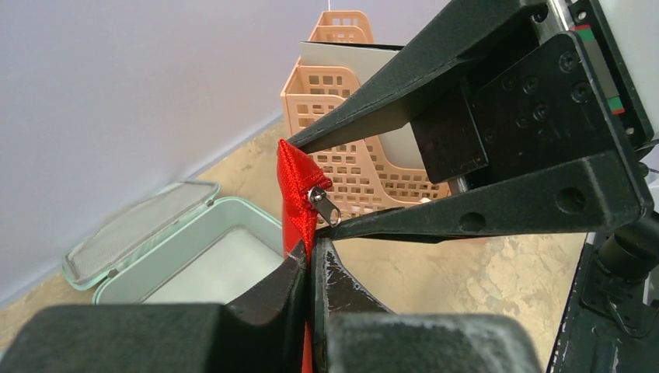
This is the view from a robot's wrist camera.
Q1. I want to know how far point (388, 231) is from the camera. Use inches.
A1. 5.5in

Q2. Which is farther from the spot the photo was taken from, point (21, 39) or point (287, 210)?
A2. Point (21, 39)

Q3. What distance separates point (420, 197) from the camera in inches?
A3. 24.6in

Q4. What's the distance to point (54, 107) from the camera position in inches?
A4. 19.5in

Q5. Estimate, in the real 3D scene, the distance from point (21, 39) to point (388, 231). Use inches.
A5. 22.5in

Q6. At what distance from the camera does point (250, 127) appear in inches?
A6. 32.7in

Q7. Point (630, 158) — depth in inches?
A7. 3.7in

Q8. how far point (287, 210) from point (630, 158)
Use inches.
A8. 4.5in

